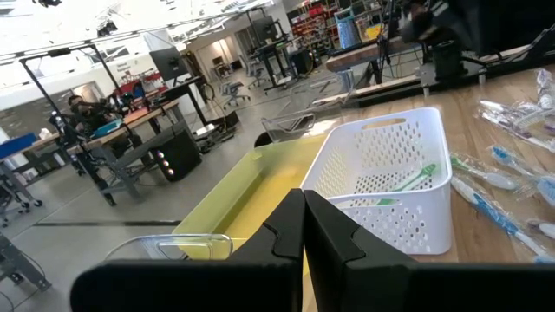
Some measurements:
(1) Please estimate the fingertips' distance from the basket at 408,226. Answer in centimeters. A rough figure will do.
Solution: Approximately 19 cm
